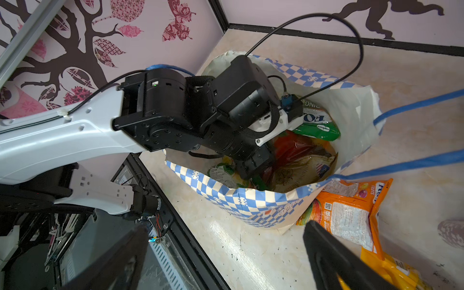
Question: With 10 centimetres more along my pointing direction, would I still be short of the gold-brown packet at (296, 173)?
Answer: yes

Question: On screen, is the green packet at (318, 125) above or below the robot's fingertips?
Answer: above

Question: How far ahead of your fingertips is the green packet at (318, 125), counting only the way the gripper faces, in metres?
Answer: ~0.230 metres

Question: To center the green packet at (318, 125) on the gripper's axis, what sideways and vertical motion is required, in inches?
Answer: right: 6.9 inches, down: 1.2 inches

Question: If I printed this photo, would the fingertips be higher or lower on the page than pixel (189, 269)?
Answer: higher

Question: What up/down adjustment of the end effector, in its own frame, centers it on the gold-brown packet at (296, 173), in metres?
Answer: down: 0.111 metres

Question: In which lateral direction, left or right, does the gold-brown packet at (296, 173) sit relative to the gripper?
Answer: right

